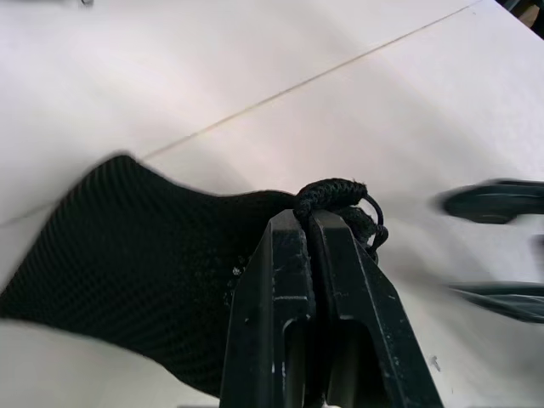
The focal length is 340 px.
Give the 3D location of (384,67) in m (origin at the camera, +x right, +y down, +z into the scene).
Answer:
(0.114, -0.140, 0.338)

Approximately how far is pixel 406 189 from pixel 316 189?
0.182 metres

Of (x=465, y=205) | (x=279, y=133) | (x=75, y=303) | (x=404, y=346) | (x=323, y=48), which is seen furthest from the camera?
(x=323, y=48)

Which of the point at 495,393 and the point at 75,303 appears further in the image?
the point at 495,393

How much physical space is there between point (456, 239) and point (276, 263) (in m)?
0.228

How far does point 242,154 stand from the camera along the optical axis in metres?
0.224

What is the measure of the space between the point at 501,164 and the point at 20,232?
1.231ft

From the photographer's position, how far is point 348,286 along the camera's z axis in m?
0.062

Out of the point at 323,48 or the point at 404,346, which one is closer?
the point at 404,346

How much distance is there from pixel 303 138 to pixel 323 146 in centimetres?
1.7

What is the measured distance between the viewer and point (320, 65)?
30.3cm

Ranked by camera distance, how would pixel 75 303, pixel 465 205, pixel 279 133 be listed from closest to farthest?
pixel 75 303, pixel 465 205, pixel 279 133

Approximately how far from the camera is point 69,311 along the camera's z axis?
5.17 inches

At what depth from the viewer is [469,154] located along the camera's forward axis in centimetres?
30.9

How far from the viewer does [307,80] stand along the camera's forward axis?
28.5 cm

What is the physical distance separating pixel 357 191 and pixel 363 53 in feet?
0.917

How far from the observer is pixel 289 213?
0.090m

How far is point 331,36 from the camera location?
0.334 metres

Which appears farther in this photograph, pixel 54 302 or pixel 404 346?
pixel 54 302

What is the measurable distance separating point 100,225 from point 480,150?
1.084 feet

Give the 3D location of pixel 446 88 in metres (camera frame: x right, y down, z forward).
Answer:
(0.188, -0.125, 0.357)

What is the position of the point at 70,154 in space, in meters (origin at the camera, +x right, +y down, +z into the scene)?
(-0.107, -0.027, 0.176)

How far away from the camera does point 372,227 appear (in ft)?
0.369
